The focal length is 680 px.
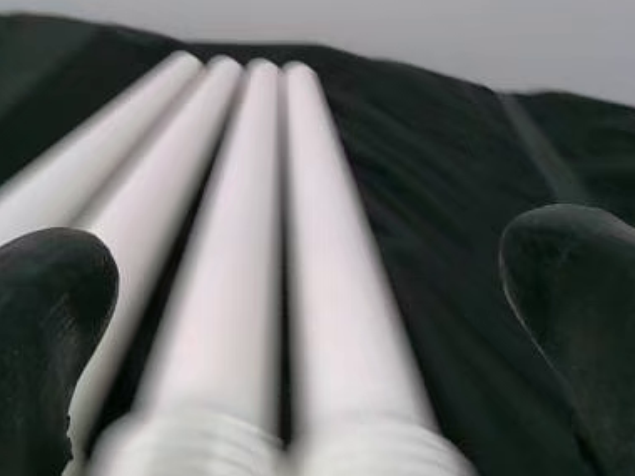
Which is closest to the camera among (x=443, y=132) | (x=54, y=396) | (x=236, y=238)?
(x=54, y=396)

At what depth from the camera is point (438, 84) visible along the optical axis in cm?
56.5

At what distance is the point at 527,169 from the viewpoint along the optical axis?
43.5 cm

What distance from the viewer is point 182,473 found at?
0.13 meters

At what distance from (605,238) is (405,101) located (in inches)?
17.93

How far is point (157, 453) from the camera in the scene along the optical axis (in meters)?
0.13

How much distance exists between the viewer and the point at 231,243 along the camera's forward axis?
223 millimetres

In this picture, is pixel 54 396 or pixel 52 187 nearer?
pixel 54 396

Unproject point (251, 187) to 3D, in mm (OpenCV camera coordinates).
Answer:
(-27, -20, 270)

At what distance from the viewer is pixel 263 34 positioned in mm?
569

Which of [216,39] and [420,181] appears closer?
[420,181]

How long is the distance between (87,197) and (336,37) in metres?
0.36

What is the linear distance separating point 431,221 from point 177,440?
0.23 meters

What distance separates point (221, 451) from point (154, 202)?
158 millimetres

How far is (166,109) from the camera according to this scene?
386 mm

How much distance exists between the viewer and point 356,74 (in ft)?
1.83

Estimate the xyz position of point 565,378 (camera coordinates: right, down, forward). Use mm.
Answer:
(33, 18, 96)

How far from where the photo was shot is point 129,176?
0.29 metres

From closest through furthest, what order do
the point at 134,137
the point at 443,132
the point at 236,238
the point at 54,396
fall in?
the point at 54,396, the point at 236,238, the point at 134,137, the point at 443,132

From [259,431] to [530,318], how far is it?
0.07 m

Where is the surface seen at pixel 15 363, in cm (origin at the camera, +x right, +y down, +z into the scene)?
(-3.0, 1.3, 6.6)

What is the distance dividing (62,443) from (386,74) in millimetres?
517

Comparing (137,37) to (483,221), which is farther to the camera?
(137,37)
